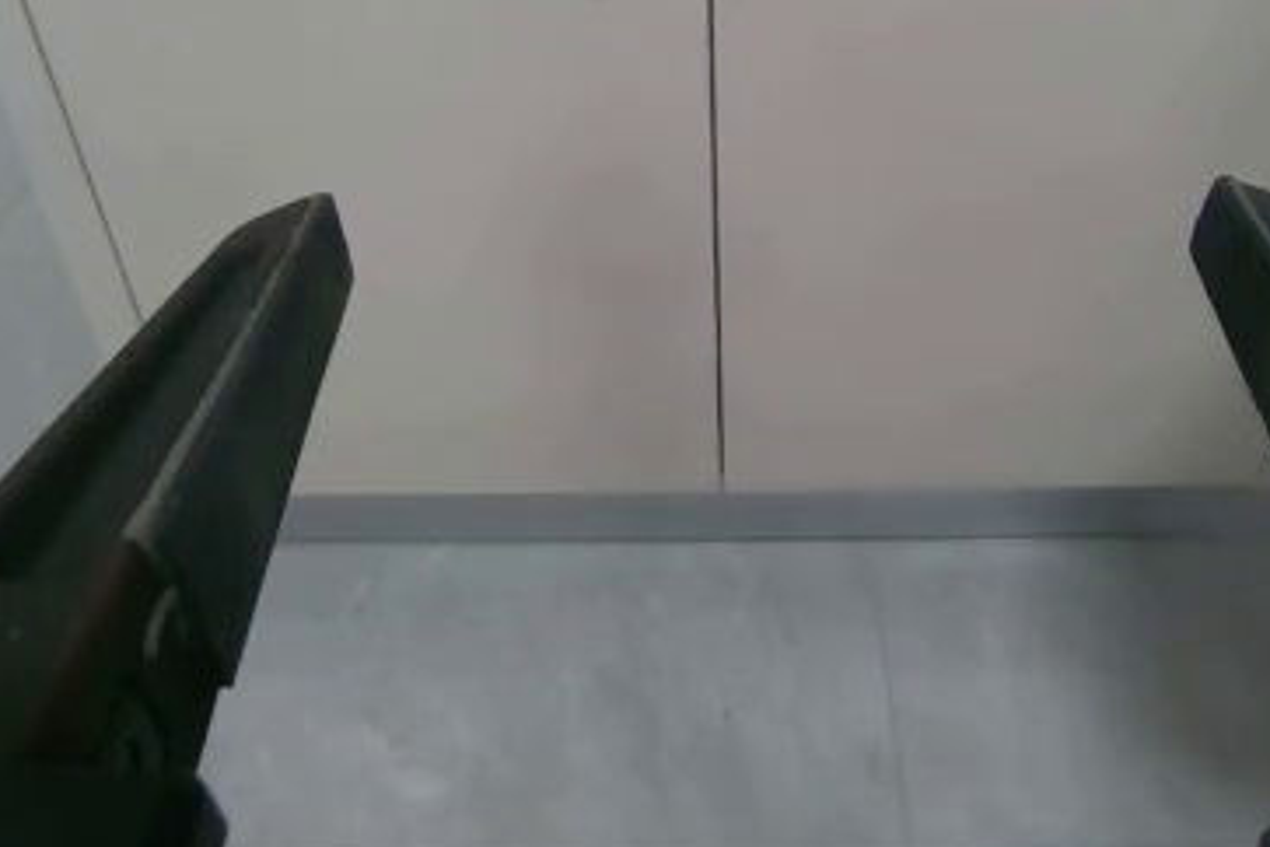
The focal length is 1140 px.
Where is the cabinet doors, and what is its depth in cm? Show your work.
Position in the image: (697, 50)
Endpoints: (52, 68), (709, 55)
Size in the image = sqrt((709 - 52)**2 + (68 - 55)**2) = 657 px
Real size ~ 39.2 cm
Distance = focal length * real size / size in the image = 1140 * 39.2 / 657 = 68.0 cm
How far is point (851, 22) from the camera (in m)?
0.671
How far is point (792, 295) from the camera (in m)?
0.790
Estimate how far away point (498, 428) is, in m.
0.859
